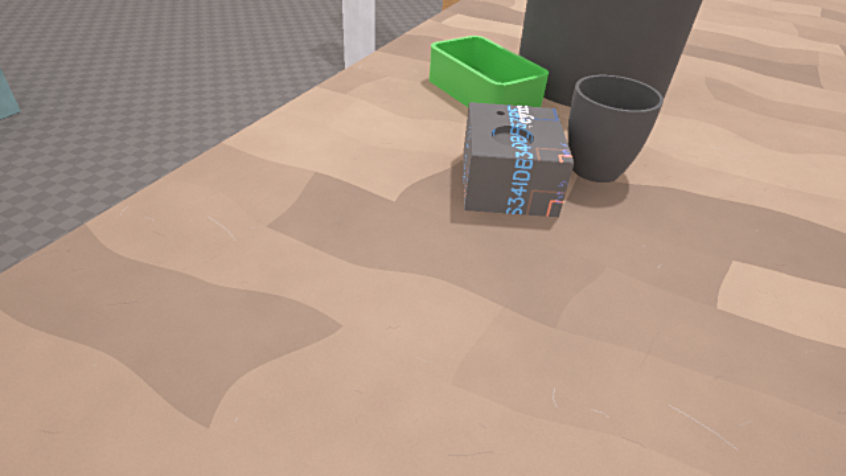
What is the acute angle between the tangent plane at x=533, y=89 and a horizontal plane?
90°
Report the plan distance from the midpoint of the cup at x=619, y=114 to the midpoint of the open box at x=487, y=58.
12.2 cm
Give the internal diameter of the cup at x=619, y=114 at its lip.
4.5 cm
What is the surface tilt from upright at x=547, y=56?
1°
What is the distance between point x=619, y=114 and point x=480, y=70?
17.9 cm
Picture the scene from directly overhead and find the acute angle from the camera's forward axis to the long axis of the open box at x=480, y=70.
36°
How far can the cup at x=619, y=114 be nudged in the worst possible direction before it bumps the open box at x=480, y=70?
5.4 cm
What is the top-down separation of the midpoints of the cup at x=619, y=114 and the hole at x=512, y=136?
6.8 cm
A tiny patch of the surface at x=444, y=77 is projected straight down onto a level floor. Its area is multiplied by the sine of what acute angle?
0°
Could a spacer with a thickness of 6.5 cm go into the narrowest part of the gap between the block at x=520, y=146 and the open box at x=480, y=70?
no
